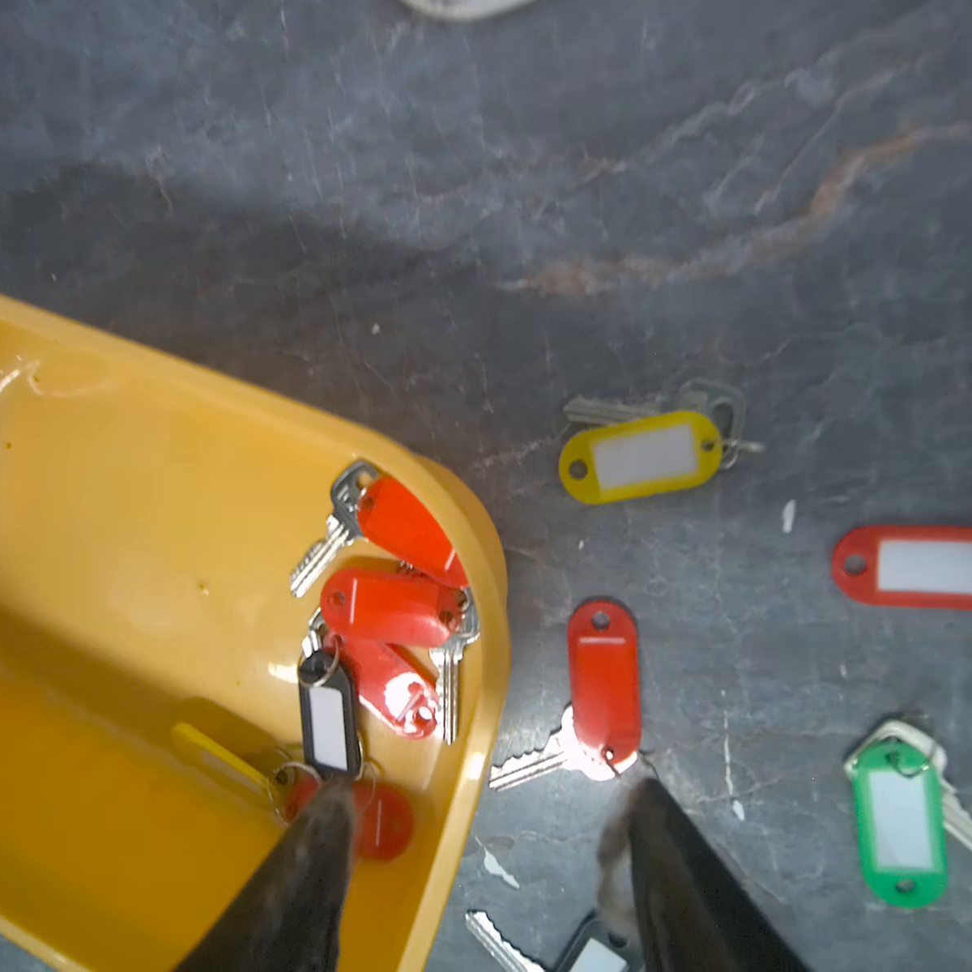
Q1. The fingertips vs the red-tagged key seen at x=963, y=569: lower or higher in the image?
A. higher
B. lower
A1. B.

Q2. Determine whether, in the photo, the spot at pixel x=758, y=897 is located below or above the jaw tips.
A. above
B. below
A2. B.

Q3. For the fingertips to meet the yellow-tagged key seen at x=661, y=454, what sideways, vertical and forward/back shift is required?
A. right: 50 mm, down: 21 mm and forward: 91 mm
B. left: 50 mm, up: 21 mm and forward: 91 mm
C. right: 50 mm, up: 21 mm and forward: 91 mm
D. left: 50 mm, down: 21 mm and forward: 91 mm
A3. C.

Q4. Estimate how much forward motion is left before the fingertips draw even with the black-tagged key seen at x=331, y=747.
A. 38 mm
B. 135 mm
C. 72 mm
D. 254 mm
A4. C.

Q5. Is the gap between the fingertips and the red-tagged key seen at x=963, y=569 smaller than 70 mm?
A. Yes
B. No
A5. B.

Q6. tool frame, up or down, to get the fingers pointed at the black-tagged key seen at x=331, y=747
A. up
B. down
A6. B.

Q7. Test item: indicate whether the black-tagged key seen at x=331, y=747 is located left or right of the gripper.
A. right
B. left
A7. B.

